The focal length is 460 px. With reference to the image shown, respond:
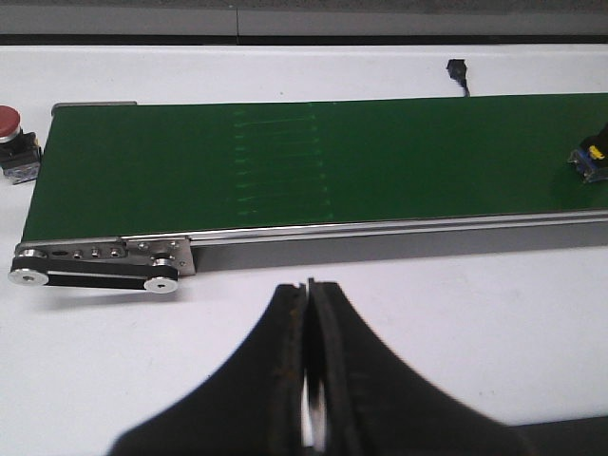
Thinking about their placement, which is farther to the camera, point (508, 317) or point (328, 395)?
point (508, 317)

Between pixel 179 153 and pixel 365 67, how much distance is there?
302mm

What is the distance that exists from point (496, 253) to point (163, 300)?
0.325 m

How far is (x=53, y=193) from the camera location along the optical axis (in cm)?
39.1

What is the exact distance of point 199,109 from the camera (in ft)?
1.496

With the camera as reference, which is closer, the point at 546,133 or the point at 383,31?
the point at 546,133

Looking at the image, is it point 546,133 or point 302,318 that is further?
point 546,133

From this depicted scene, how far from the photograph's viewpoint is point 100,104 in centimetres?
45.1

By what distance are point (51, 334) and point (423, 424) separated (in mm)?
410

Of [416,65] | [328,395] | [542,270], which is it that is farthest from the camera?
[416,65]

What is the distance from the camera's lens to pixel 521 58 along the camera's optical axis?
64.6 cm

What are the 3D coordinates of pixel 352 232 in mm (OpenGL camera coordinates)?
(42, -22, -401)

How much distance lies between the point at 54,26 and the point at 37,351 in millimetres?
412

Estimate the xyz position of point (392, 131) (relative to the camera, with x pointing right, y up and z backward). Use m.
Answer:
(0.086, 0.074, -0.457)

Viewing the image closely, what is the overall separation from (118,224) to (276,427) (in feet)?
1.150

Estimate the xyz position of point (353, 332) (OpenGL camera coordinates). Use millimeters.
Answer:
(10, -25, -92)

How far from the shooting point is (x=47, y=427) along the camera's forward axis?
35.4 cm

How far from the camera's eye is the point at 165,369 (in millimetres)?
384

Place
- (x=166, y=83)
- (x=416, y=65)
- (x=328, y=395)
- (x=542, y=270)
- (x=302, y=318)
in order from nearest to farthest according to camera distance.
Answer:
(x=328, y=395)
(x=302, y=318)
(x=542, y=270)
(x=166, y=83)
(x=416, y=65)

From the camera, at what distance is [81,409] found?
0.363 m

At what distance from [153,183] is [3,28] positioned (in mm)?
365

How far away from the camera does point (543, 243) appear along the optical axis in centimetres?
48.1

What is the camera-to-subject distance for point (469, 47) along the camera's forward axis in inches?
25.67
